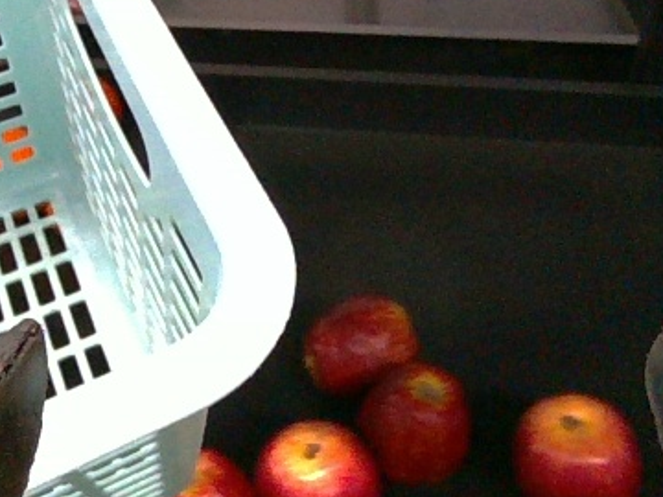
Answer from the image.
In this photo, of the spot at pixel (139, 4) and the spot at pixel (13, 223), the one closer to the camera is the spot at pixel (139, 4).
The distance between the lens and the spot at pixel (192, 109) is 21.9cm.
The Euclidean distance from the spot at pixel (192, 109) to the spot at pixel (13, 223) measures 24.3cm.
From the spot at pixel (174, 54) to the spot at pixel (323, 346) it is 29.7cm.
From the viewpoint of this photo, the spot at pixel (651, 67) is 82.0cm away.
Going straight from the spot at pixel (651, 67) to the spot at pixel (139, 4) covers 72.1cm.
